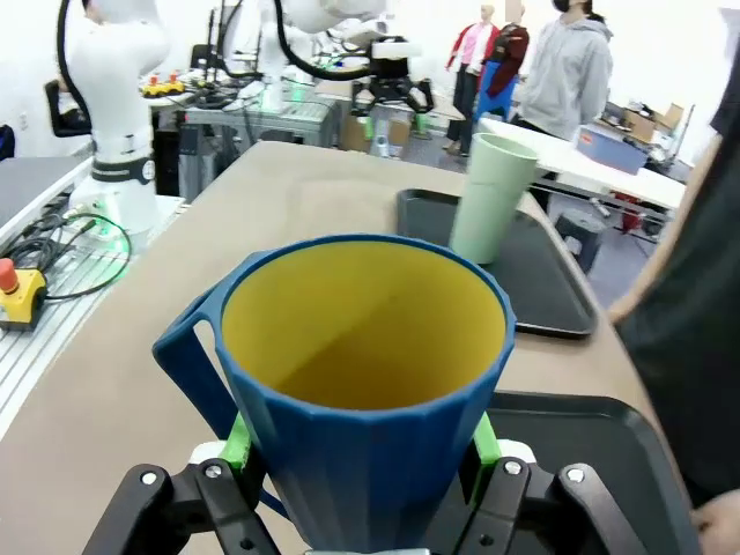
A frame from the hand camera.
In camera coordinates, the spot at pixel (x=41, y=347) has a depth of 46.5 centimeters.
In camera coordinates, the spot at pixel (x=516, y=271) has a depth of 55.6 centimeters.
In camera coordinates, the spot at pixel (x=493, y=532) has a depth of 7.2 centimeters.
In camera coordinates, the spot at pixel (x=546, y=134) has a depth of 165.1 centimeters.
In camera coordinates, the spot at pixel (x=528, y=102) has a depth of 168.4 centimeters.
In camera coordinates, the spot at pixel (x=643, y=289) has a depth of 53.3 centimeters.
